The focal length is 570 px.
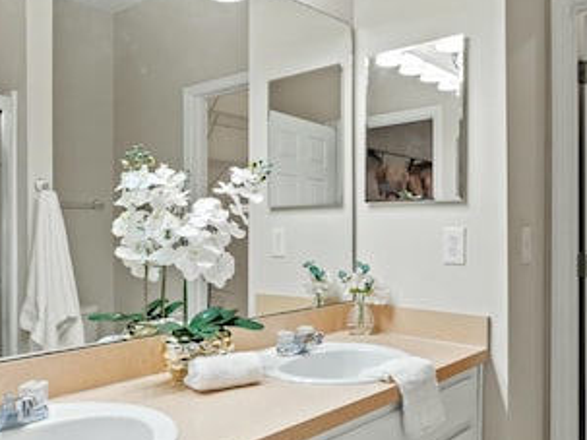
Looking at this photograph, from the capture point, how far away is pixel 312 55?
6.98ft

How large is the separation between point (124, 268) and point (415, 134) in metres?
1.11

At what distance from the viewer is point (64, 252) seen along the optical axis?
4.57 feet

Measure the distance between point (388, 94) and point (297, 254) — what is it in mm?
691

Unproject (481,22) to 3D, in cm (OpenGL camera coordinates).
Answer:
(62, 65, -187)

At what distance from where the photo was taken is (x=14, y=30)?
1339 millimetres

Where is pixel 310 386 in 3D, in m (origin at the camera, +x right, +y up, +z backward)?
(0.05, -0.41, -1.38)

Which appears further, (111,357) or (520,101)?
(520,101)

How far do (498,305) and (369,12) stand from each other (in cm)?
121

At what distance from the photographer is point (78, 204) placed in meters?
1.41

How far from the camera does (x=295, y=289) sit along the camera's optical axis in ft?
6.61

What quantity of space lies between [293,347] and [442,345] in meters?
0.50

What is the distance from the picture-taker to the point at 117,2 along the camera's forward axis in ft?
5.06

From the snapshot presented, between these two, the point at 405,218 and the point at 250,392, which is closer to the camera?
the point at 250,392

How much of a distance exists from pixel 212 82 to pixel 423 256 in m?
0.92

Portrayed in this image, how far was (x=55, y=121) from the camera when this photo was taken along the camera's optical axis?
4.62 feet

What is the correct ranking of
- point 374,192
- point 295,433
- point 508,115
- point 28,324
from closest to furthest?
point 295,433 < point 28,324 < point 508,115 < point 374,192

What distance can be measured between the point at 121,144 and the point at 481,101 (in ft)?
3.72

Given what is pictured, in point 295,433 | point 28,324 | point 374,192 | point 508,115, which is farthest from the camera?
point 374,192

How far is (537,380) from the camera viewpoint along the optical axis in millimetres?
1983

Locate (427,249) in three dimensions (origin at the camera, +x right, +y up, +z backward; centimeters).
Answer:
(47, -10, -197)

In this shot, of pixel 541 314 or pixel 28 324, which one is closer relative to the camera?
pixel 28 324

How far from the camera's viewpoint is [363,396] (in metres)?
1.30
